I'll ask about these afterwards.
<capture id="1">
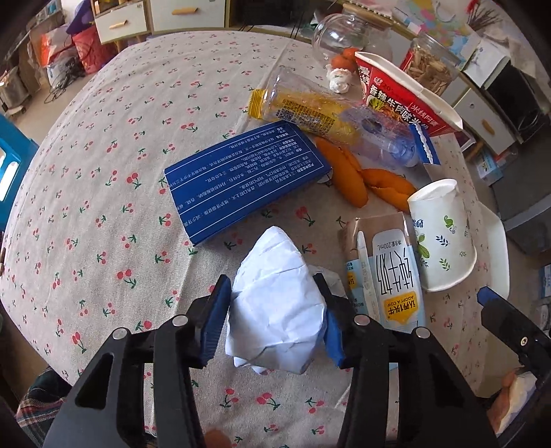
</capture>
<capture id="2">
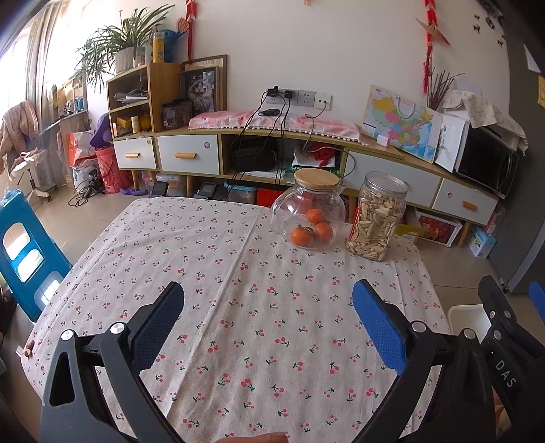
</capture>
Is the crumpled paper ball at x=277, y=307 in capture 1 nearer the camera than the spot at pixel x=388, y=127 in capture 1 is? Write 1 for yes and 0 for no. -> 1
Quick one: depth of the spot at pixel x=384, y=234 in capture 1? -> I'd estimate 144 mm.
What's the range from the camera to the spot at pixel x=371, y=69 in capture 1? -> Close to 175 mm.
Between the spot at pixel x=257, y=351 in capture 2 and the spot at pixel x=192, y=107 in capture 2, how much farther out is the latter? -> The spot at pixel x=192, y=107 in capture 2 is 812 mm farther back.
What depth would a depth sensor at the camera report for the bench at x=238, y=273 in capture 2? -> Its depth is about 342 mm.
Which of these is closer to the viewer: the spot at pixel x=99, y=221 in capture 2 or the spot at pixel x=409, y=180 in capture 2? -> That would be the spot at pixel x=409, y=180 in capture 2.
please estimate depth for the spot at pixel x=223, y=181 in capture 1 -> About 125 mm.
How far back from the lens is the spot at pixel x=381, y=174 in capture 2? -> It's roughly 346 mm from the lens.
